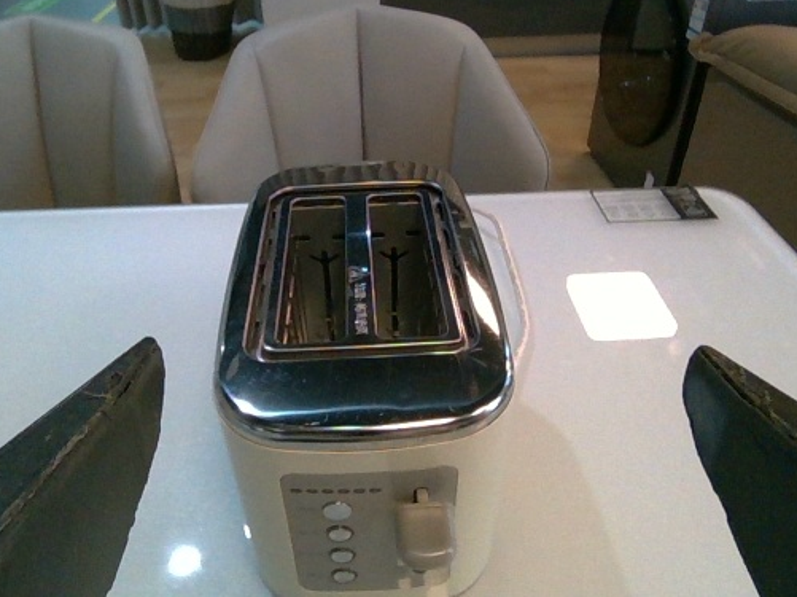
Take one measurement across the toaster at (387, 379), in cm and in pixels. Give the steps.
Physical size ≈ 14.3 cm
Edge pixels: (215, 379), (513, 379)
Apparent size = 513 − 215 = 298 px
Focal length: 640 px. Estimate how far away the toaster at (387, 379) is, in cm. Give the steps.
Depth = focal length × physical size ÷ apparent size = 640 × 14.3 ÷ 298 = 30.7 cm
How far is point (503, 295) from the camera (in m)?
0.641
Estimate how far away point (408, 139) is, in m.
0.946
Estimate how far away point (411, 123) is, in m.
0.940
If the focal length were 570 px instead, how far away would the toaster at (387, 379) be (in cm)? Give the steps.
Depth = focal length × physical size ÷ apparent size = 570 × 14.3 ÷ 298 = 27.4 cm
